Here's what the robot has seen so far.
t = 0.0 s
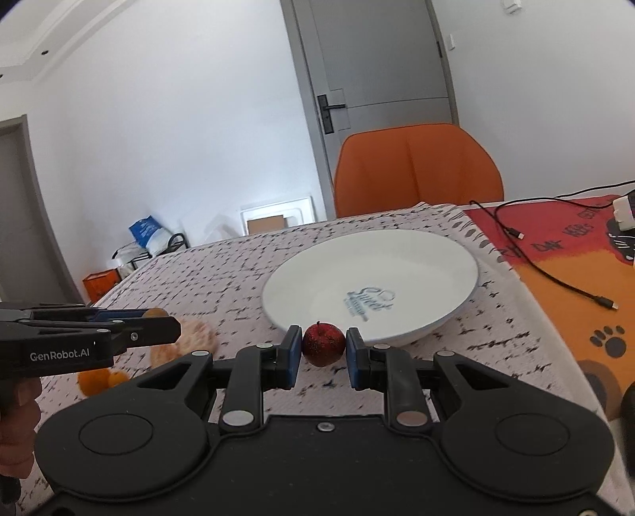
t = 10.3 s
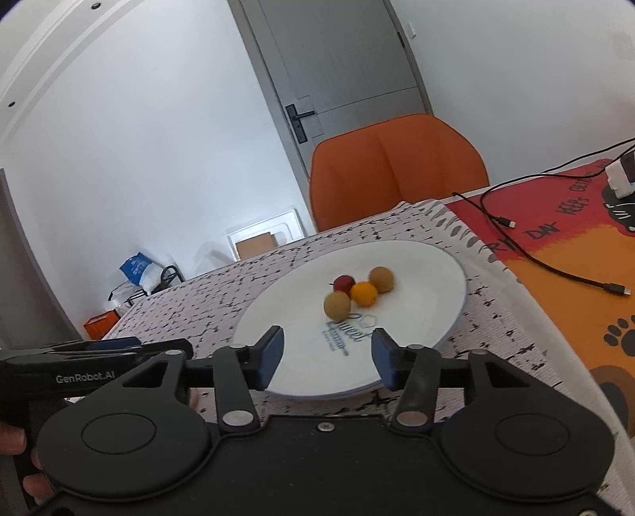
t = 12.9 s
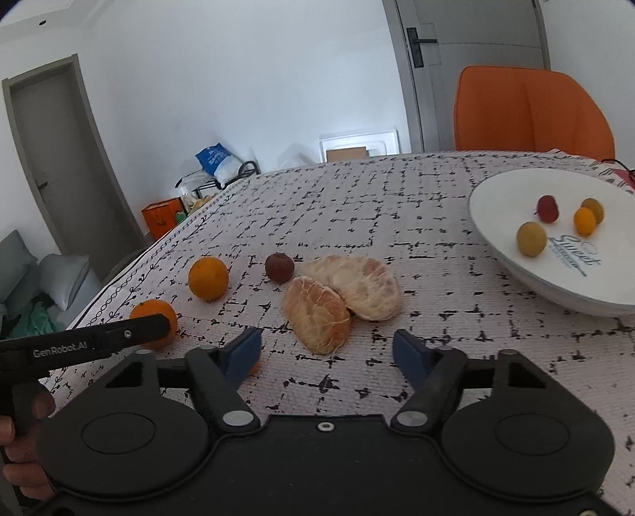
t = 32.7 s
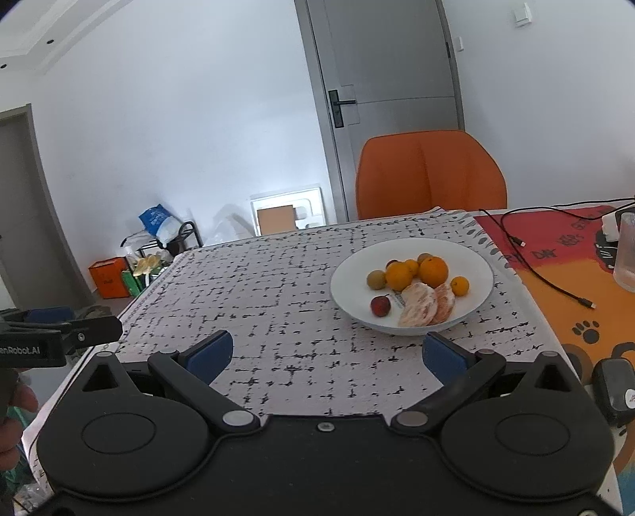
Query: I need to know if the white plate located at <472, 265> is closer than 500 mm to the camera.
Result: yes
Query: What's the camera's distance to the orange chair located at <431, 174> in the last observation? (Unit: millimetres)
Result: 851 mm
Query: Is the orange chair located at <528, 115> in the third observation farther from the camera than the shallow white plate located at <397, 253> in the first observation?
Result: yes
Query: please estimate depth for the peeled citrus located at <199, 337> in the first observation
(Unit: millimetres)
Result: 262 mm
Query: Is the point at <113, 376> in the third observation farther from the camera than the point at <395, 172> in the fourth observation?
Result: no
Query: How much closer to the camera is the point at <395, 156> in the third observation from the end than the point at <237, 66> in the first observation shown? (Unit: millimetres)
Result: 691 mm
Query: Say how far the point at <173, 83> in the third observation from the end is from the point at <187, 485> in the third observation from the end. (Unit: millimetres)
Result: 2000 mm
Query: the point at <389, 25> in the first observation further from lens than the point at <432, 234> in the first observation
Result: yes
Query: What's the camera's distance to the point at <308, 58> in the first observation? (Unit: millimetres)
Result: 1397 mm
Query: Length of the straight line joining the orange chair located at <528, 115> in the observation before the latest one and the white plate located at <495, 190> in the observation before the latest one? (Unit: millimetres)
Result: 570 mm
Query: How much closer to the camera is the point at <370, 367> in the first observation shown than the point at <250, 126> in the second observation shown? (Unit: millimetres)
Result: 1450 mm
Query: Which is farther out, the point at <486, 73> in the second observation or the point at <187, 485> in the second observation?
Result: the point at <486, 73> in the second observation
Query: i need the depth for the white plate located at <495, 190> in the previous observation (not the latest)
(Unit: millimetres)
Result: 233 mm
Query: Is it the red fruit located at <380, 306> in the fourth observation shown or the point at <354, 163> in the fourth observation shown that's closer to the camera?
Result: the red fruit located at <380, 306> in the fourth observation shown
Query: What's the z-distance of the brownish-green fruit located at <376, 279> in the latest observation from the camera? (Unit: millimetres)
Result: 388 mm
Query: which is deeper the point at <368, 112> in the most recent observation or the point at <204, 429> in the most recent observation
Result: the point at <368, 112> in the most recent observation
